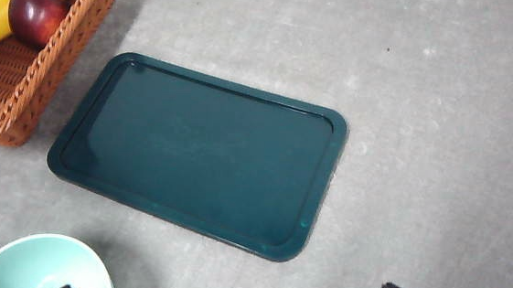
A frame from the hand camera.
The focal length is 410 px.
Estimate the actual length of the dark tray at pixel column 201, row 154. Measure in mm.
275 millimetres.
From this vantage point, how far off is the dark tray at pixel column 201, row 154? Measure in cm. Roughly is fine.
41 centimetres.
